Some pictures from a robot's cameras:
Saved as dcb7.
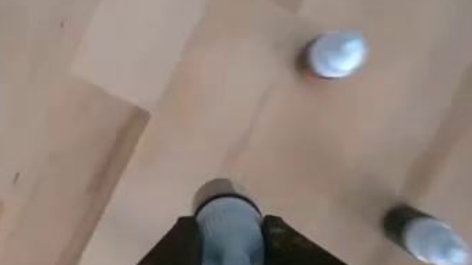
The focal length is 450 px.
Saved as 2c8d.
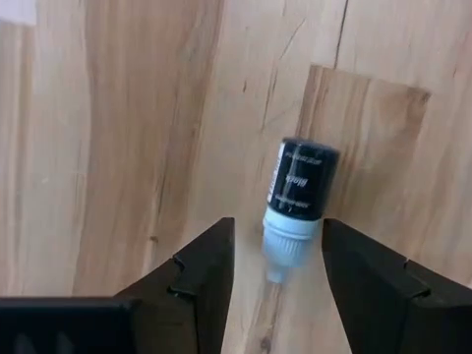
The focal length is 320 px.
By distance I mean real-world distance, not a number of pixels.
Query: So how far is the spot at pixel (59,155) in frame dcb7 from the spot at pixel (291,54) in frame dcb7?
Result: 11.9 centimetres
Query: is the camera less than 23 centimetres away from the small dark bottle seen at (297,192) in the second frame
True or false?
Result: true
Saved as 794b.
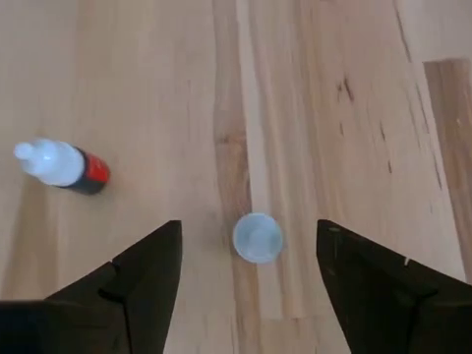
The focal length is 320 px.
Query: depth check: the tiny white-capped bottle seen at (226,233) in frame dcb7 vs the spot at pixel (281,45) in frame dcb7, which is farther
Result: the spot at pixel (281,45) in frame dcb7
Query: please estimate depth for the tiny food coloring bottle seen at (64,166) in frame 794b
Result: 11.9 centimetres
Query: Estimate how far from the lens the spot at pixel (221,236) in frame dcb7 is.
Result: 9.8 centimetres
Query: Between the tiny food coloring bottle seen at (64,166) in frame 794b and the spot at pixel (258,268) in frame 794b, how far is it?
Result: 9.1 centimetres
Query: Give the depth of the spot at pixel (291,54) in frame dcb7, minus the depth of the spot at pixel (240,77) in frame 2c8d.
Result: 11.2 centimetres
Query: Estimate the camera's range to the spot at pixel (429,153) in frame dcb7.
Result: 22.5 centimetres
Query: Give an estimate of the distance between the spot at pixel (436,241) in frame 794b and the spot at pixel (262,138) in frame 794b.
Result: 8.8 centimetres
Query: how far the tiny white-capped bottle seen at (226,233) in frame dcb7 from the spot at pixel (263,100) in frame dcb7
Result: 12.4 centimetres
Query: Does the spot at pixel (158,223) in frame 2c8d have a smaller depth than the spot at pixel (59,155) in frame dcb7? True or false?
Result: true
